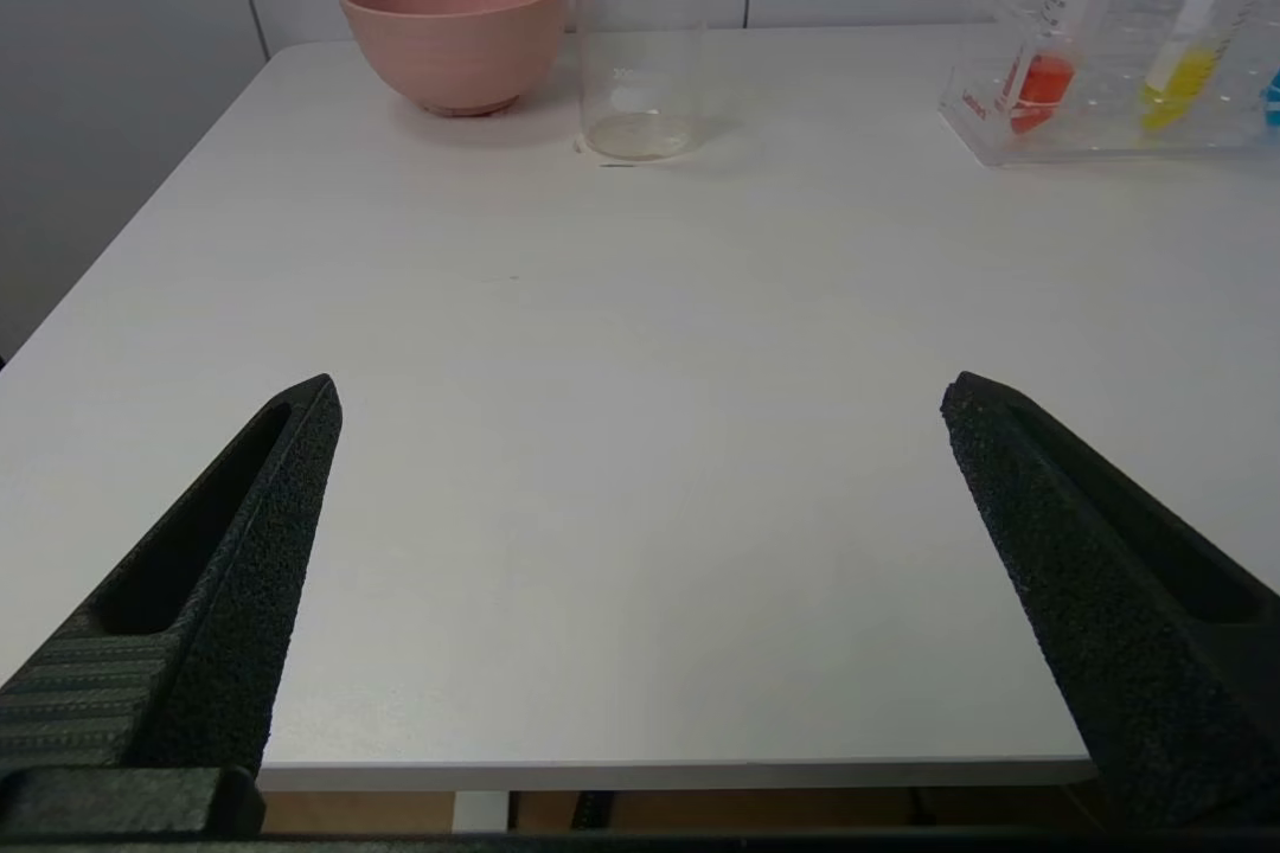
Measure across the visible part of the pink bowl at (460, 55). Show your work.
True size ≈ 11.8 cm
Opposite edges: (366, 58), (555, 58)
Size in the image = 555 - 366 = 189 px
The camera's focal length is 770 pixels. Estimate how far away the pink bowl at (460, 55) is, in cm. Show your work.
Distance from the camera = focal length × true size / size in the image = 770 × 11.8 / 189 = 48.1 cm
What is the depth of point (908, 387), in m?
0.306
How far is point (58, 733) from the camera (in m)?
0.063
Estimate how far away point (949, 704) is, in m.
0.213
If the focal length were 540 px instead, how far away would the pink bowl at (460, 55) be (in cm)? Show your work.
Distance from the camera = focal length × true size / size in the image = 540 × 11.8 / 189 = 33.7 cm
